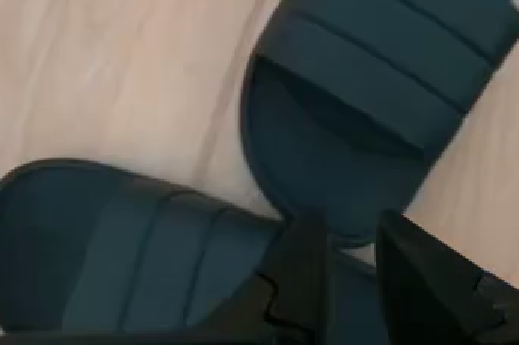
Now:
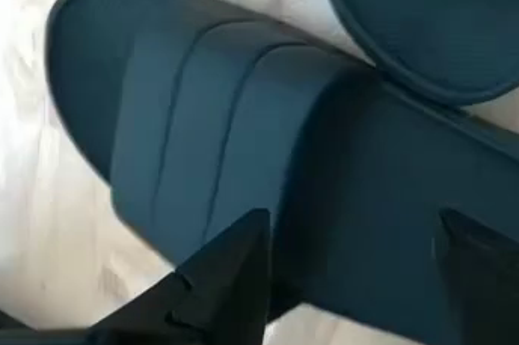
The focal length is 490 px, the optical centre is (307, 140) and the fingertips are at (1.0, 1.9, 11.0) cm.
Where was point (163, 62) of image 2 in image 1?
[130, 225]
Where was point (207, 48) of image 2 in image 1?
[172, 212]
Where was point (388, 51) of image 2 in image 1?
[297, 209]
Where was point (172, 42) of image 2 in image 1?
[137, 209]
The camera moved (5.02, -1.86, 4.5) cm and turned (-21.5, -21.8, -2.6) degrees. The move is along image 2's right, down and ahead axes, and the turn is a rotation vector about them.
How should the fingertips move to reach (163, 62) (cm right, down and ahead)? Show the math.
In image 1: (130, 225)
Lens distortion: small
Corrected for the turn = (130, 225) rotated by (21.5, 21.8, 2.6) degrees = (326, 34)
Disparity in x = 326 - 163 = 163 px
Pixels from centre = 326 - 307 = 19 px
Depth = (focal length * move right - pixels from centre * move ahead) / disparity = (490 * 5.02 - 19 * 4.5) / 163 = (2459.8 - 85.5) / 163 = 2374.3 / 163 = 14.6 cm
Right of the camera = (x - centre x) * depth / focal length = (163 - 307) * 14.6 / 490 = -4.3 cm
Down from the camera = (y - centre y) * depth / focal length = (62 - 140) * 14.6 / 490 = -2.3 cm
Offset = (right, down, depth) - fingertips = (-4.3, -2.3, 14.6) - (1.0, 1.9, 11.0) = (-5.3, -4.2, 3.6) cm
If I closed now, would that point be between the fingertips? no
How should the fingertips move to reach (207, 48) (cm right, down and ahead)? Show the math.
In image 1: (172, 212)
Lens distortion: small
Corrected for the turn = (172, 212) rotated by (21.5, 21.8, 2.6) degrees = (365, 22)
Disparity in x = 365 - 207 = 158 px
Pixels from centre = 365 - 307 = 58 px
Depth = (focal length * move right - pixels from centre * move ahead) / disparity = (490 * 5.02 - 58 * 4.5) / 158 = (2459.8 - 261) / 158 = 2198.8 / 158 = 13.9 cm
Right of the camera = (x - centre x) * depth / focal length = (207 - 307) * 13.9 / 490 = -2.8 cm
Down from the camera = (y - centre y) * depth / focal length = (48 - 140) * 13.9 / 490 = -2.6 cm
Offset = (right, down, depth) - fingertips = (-2.8, -2.6, 13.9) - (1.0, 1.9, 11.0) = (-3.8, -4.5, 2.9) cm
If I closed now, would that point be between the fingertips? no
